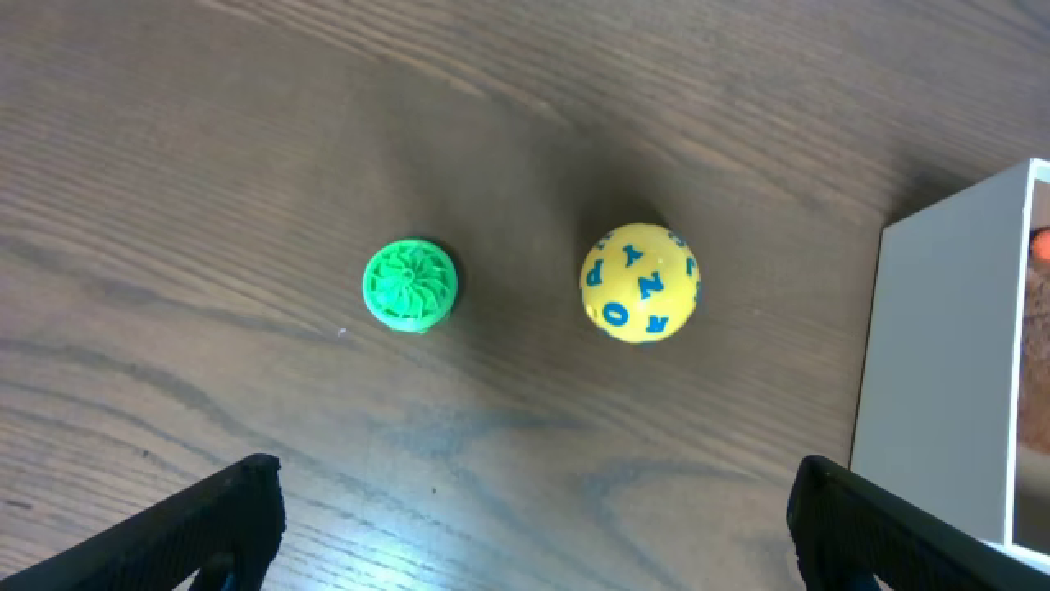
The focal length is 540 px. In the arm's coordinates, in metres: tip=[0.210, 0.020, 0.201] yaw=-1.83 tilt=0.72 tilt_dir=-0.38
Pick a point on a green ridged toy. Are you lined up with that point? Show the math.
Green ridged toy: pixel (410, 281)
Where the gripper would land if lowered straight down: (488, 451)
Gap right in the picture ≈ -0.044 m
Gap up in the picture ≈ 0.090 m
Picture right, in the arm's axes = (cos(yaw), sin(yaw)) = (cos(-1.83), sin(-1.83)) = (-0.256, -0.967)
Picture up, in the arm's axes = (-sin(yaw), cos(yaw)) = (0.967, -0.256)
Move = gap right × picture right + gap up × picture up = -0.044 × (-0.256, -0.967) + 0.090 × (0.967, -0.256) = (0.098, 0.020) m
New position = tip + move = (0.210, 0.020) + (0.098, 0.020) = (0.308, 0.040) m
Length of the move = √(0.098² + 0.020²) = 0.100 m
Lined up (within 0.02 m)? 0.100 ≥ 0.02, so no
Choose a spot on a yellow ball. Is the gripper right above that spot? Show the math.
Yellow ball: pixel (640, 276)
Where the gripper would land if lowered straight down: (488, 451)
Gap right in the picture ≈ 0.071 m
Gap up in the picture ≈ 0.086 m
Picture right, in the arm's axes = (cos(yaw), sin(yaw)) = (cos(-1.83), sin(-1.83)) = (-0.256, -0.967)
Picture up, in the arm's axes = (-sin(yaw), cos(yaw)) = (0.967, -0.256)
Move = gap right × picture right + gap up × picture up = 0.071 × (-0.256, -0.967) + 0.086 × (0.967, -0.256) = (0.065, -0.091) m
New position = tip + move = (0.210, 0.020) + (0.065, -0.091) = (0.275, -0.071) m
Length of the move = √(0.065² + (-0.091)²) = 0.112 m
Lined up (within 0.02 m)? 0.112 ≥ 0.02, so no
